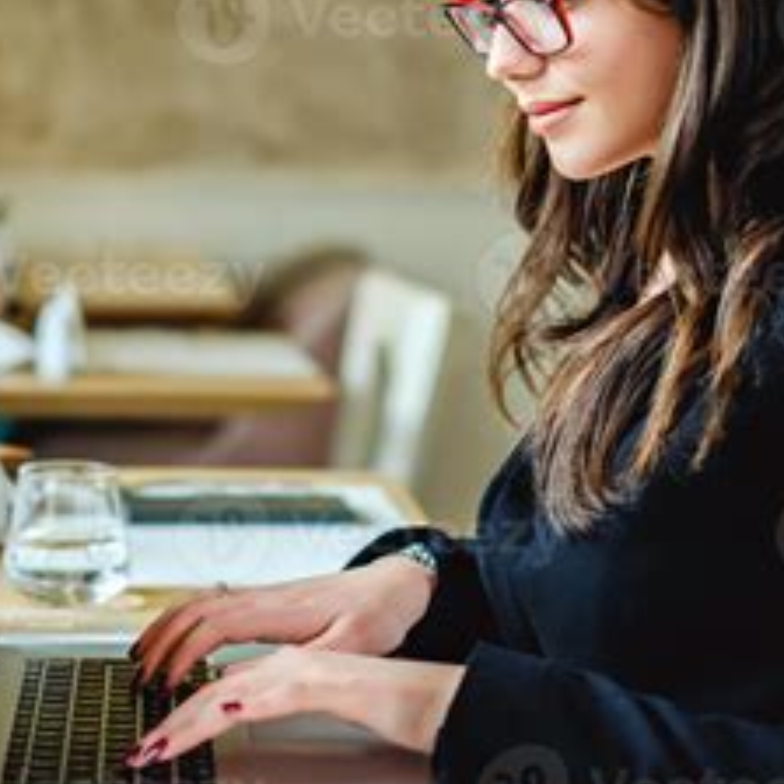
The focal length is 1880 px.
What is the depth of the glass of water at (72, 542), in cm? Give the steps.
Endpoints: (67, 460), (67, 605)
Real size ≈ 12.3 cm
Size in pixels = 605 − 460 = 145 px
Distance from the camera = focal length × real size / size in pixels = 1880 × 12.3 / 145 = 159.5 cm
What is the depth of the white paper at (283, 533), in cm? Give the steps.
Endpoints: (127, 520), (410, 520)
Real size ≈ 27.5 cm
Size in pixels = 410 − 127 = 283 px
Distance from the camera = focal length × real size / size in pixels = 1880 × 27.5 / 283 = 182.7 cm
